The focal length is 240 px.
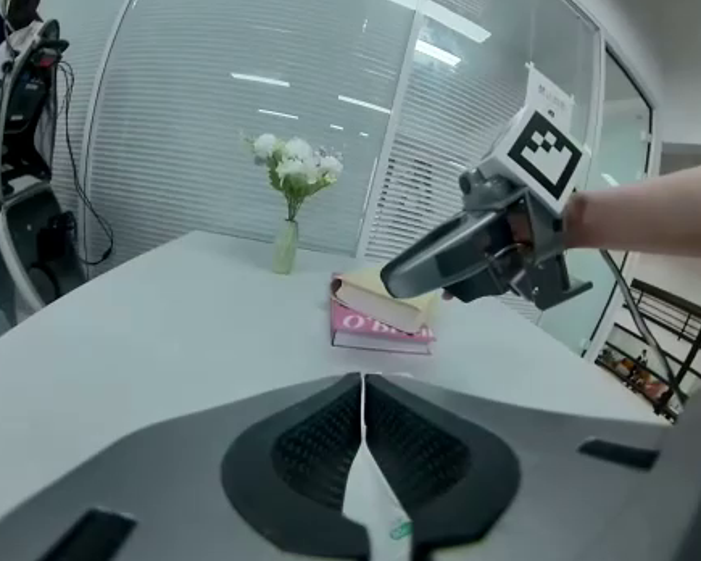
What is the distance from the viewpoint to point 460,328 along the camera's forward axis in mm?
487

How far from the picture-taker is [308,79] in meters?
0.618

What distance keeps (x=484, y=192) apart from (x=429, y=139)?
0.707 m

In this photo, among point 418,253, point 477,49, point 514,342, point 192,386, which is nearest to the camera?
point 418,253

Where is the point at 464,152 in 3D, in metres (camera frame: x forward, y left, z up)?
(0.767, -0.422, 0.468)

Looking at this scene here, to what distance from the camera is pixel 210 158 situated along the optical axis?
0.668 m

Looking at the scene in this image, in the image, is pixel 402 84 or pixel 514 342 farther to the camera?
pixel 402 84

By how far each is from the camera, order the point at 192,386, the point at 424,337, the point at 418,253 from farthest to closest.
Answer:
1. the point at 424,337
2. the point at 192,386
3. the point at 418,253

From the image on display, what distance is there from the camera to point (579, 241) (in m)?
0.178

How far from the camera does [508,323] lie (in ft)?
1.840

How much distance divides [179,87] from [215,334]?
0.826m

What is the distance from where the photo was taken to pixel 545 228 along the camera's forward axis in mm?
148

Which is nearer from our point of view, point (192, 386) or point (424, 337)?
point (192, 386)

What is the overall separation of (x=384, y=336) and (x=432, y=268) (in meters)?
0.198

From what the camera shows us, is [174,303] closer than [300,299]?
Yes

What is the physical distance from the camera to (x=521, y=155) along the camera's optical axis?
13.7cm

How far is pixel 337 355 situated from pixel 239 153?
0.695 metres

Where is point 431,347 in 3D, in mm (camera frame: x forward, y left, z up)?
(400, -136, -116)

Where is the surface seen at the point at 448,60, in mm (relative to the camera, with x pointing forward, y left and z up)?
(630, -349, 784)

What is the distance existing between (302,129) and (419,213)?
0.493 meters

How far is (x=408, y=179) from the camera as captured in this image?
2.548 ft

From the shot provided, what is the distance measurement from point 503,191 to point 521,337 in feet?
1.553

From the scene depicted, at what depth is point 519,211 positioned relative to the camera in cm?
15.9
